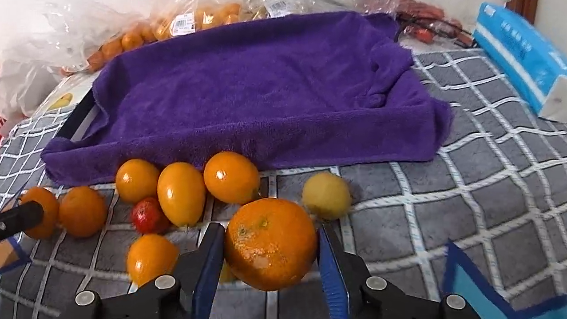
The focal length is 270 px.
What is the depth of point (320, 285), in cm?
12.7
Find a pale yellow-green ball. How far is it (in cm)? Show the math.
Location: (326, 192)
Endpoints: (306, 182), (348, 209)
Apparent size = sqrt((348 - 306)^2 + (209 - 182)^2) = 50 px
Actual size ≈ 2.8 cm
Distance from the camera = focal length * actual size / apparent size = 270 * 2.8 / 50 = 15.1 cm
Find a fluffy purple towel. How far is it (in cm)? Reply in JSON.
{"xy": [293, 90], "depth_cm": 23.9}
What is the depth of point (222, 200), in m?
0.165
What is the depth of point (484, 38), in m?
0.235
